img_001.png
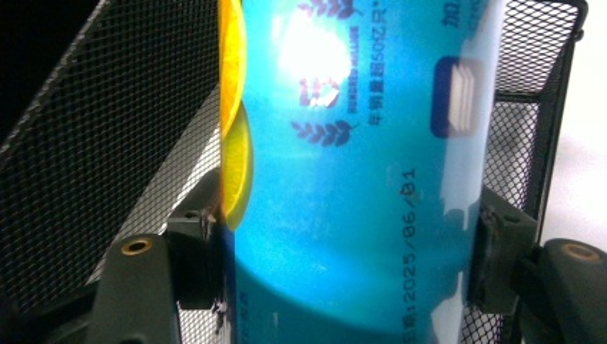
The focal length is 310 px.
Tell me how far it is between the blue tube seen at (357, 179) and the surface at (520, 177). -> 17.0 centimetres
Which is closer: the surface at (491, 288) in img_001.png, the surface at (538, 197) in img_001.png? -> The surface at (491, 288) in img_001.png
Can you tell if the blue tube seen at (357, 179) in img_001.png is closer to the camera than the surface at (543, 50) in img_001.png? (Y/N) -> Y
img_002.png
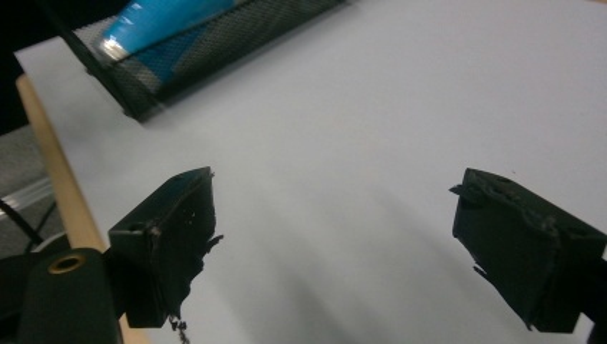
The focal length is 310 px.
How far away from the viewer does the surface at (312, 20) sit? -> 37.1 centimetres
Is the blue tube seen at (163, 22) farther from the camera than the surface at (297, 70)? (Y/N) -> N
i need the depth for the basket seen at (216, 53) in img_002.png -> 29.5 centimetres
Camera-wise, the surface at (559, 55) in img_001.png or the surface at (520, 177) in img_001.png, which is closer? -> The surface at (559, 55) in img_001.png
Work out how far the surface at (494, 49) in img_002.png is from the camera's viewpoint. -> 29.8 centimetres
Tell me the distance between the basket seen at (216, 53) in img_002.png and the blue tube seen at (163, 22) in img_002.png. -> 5.2 centimetres
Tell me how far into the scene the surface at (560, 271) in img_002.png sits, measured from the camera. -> 6.2 centimetres
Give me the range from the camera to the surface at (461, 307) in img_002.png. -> 15.8 centimetres
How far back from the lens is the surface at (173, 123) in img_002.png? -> 27.9 centimetres
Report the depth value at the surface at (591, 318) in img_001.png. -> 4.9 centimetres
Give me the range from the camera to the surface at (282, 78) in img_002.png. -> 30.6 centimetres
